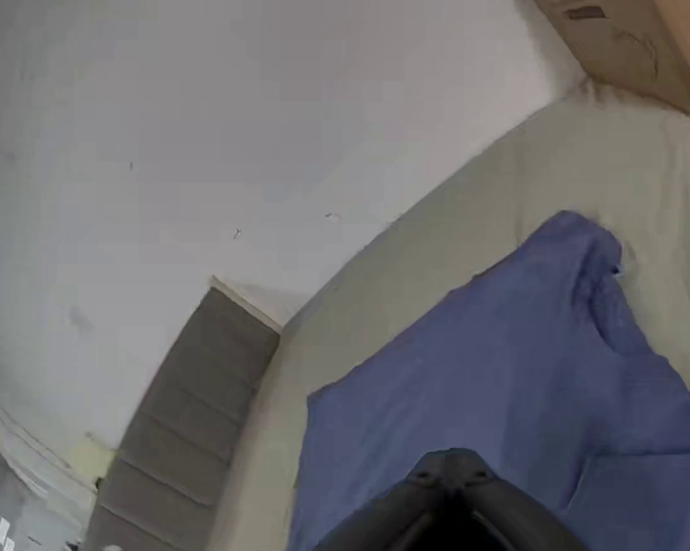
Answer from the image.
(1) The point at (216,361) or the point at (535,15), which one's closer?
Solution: The point at (535,15).
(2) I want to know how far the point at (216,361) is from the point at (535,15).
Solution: 152.8 cm.
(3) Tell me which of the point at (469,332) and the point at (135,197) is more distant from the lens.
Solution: The point at (135,197).
